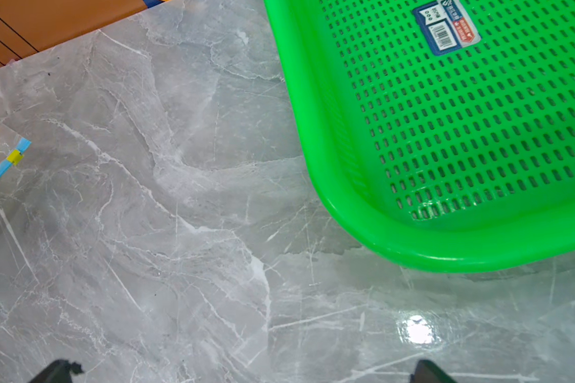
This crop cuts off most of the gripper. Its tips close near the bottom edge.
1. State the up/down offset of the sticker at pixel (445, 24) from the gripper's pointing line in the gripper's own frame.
7.0 centimeters up
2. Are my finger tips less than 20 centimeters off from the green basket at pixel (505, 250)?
yes
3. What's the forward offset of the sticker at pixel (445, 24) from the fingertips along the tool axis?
25.1 centimeters
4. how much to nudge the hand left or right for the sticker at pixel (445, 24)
16.9 centimeters right
